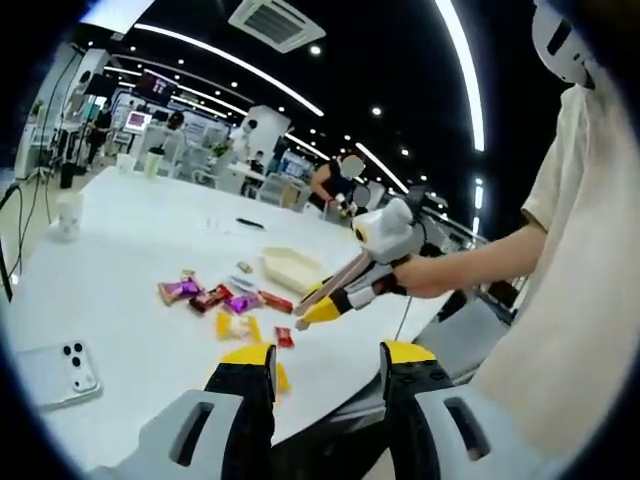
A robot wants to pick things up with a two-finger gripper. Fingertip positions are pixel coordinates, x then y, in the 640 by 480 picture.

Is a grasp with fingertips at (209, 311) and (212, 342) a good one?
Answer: No

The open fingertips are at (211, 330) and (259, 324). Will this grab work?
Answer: Yes

